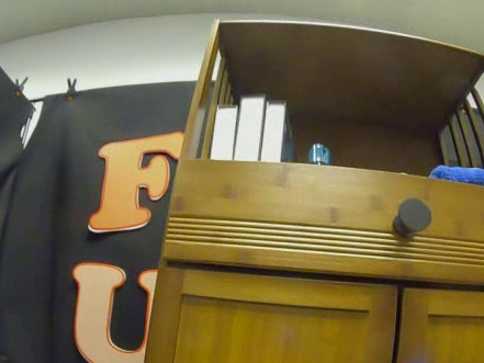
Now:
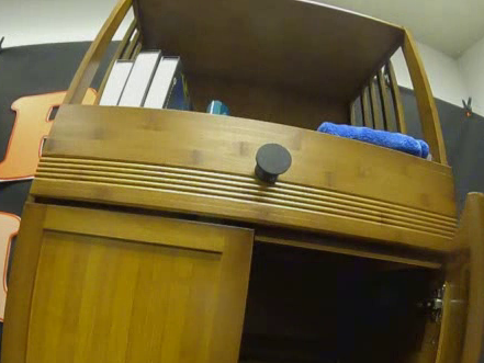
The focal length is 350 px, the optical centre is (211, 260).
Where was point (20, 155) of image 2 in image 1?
[116, 204]
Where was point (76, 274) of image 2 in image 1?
[220, 339]
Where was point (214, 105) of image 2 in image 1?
[316, 149]
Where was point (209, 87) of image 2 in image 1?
[305, 128]
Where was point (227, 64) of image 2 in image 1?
[320, 103]
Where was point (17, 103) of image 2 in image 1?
[104, 150]
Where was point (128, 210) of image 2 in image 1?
[272, 271]
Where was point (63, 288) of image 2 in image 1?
[207, 353]
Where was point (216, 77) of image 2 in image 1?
[310, 117]
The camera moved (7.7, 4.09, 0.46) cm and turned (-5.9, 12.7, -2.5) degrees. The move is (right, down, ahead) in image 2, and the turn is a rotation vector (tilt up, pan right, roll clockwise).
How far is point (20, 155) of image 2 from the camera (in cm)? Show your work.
In image 1: (116, 204)
Lens distortion: too large to triangulate
Estimated depth ≈ 77.7 cm
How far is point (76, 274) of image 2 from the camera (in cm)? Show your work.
In image 1: (220, 339)
Lens distortion: too large to triangulate
Estimated depth ≈ 38.3 cm
